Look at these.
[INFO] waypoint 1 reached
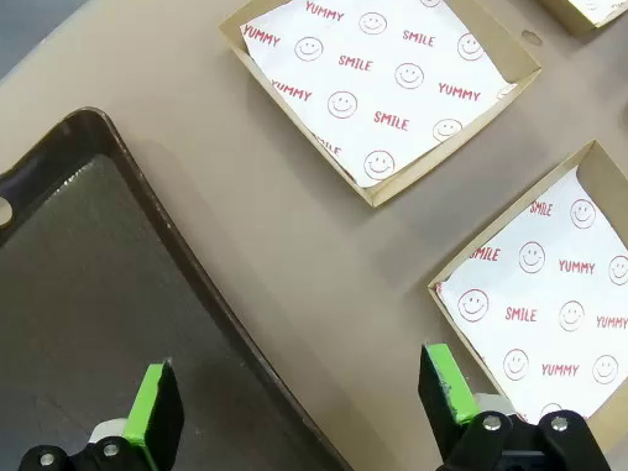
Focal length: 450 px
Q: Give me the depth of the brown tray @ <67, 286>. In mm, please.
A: about 256 mm
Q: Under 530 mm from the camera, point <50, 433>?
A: yes
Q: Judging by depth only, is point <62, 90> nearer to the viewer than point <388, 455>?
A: no
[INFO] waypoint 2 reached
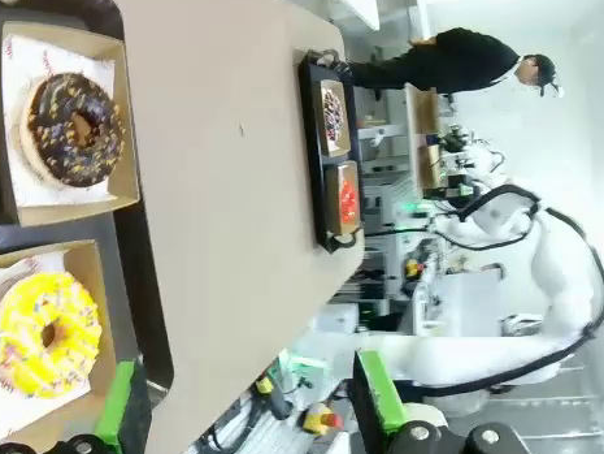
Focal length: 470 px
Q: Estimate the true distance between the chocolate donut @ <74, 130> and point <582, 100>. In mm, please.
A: about 4706 mm
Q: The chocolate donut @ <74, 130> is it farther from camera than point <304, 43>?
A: no
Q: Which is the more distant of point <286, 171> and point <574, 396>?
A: point <574, 396>
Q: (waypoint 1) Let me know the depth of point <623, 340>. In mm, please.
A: about 228 mm
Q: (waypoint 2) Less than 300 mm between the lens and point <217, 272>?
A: no
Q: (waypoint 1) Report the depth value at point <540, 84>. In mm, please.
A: about 255 mm
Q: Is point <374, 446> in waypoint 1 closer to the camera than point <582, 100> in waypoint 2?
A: yes
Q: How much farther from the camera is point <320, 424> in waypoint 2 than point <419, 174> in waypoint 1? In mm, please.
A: 954 mm
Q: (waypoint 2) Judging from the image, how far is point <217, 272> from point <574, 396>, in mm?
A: about 4625 mm
